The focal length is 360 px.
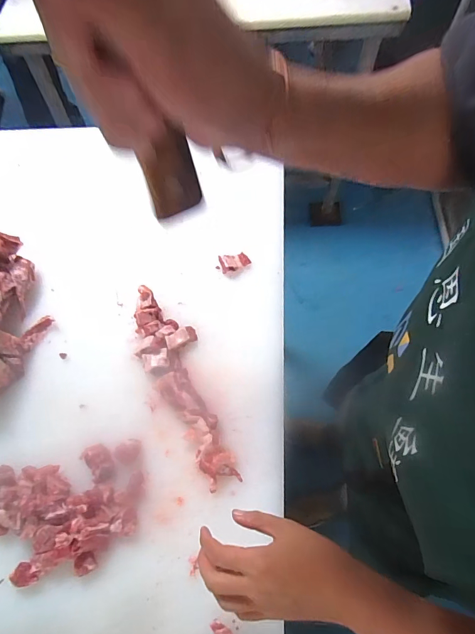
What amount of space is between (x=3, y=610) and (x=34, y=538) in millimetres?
93

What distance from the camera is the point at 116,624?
0.378 m

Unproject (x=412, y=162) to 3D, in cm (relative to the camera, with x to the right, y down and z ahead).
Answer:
(14.1, -11.7, 33.6)

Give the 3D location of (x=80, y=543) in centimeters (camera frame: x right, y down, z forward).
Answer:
(-20.2, 29.4, 40.1)

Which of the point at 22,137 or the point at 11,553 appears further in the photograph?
the point at 22,137

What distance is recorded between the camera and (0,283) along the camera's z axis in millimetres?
578

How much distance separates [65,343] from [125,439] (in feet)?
0.651

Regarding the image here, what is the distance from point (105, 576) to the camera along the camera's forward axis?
1.316ft

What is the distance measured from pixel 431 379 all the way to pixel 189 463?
363 mm

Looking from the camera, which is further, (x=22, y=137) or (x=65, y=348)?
(x=22, y=137)

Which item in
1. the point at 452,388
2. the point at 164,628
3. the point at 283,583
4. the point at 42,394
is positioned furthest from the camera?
the point at 42,394

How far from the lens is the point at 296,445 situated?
3.907ft

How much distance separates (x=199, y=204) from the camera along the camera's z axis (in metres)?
0.302

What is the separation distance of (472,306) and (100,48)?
228mm

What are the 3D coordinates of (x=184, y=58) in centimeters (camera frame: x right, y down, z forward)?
(-2.6, -11.5, 19.3)

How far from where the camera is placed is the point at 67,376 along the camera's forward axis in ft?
1.790

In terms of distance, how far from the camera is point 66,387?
0.535m

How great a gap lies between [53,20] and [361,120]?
194 mm

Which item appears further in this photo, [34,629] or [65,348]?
[65,348]

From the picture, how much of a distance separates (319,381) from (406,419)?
1.217 metres

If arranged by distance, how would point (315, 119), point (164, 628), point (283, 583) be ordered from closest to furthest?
point (315, 119) → point (283, 583) → point (164, 628)

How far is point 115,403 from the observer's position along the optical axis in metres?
0.520

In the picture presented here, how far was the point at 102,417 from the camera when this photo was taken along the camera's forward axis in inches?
20.00
